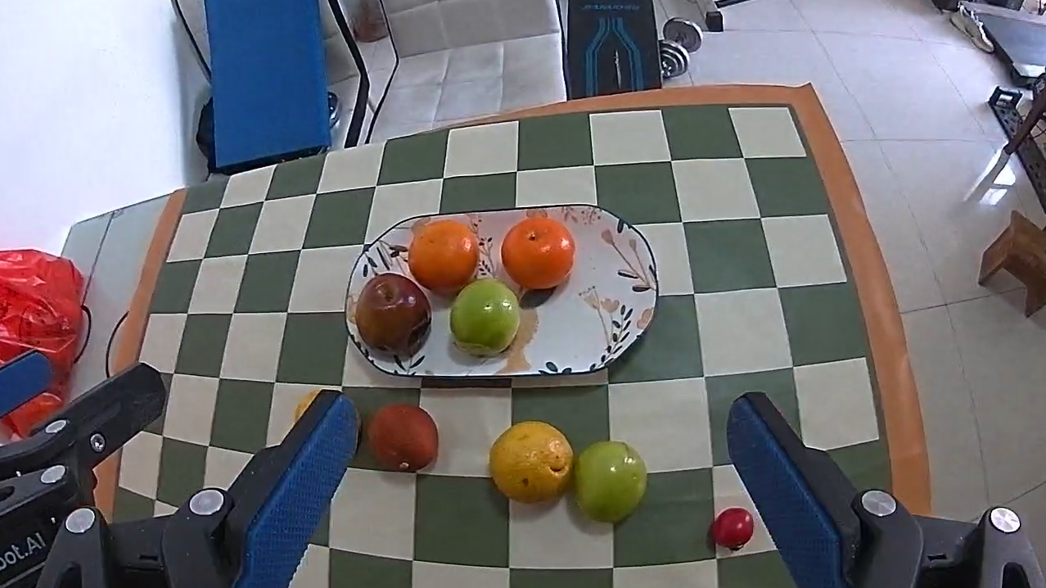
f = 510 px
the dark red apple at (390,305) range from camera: 39 centimeters.
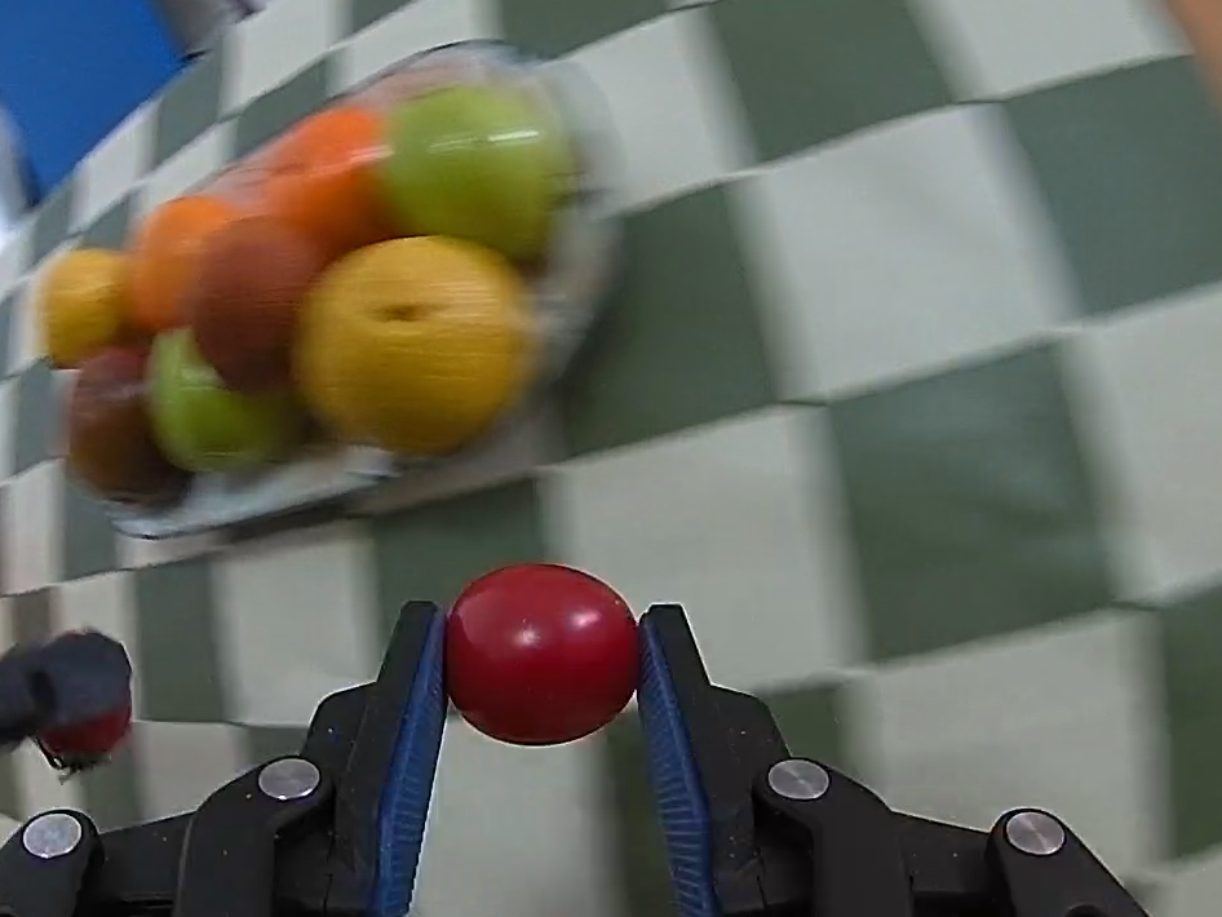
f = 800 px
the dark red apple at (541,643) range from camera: 11 centimeters.
